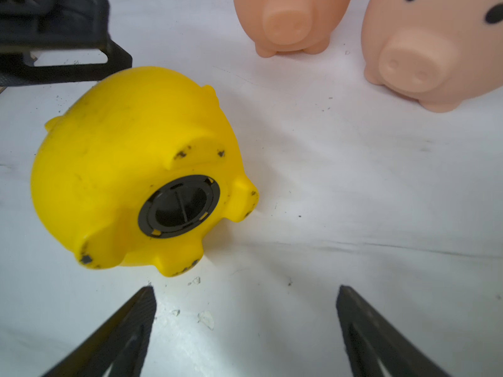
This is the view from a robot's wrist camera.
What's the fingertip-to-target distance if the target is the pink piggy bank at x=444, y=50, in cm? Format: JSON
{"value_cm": 15.5}
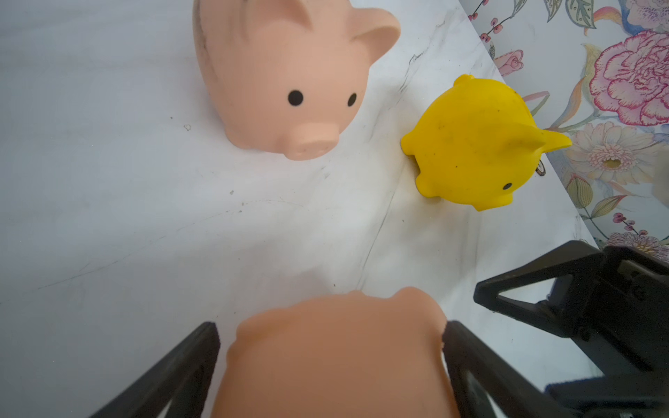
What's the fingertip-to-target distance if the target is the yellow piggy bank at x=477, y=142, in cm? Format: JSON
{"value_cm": 18.3}
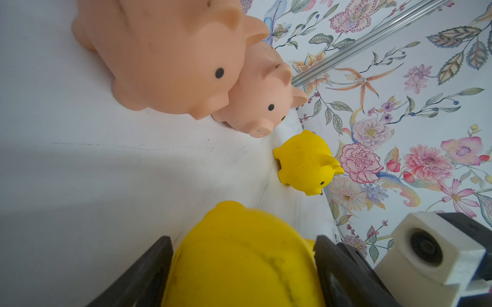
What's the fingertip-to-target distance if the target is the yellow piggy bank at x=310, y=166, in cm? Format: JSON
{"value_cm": 24.3}
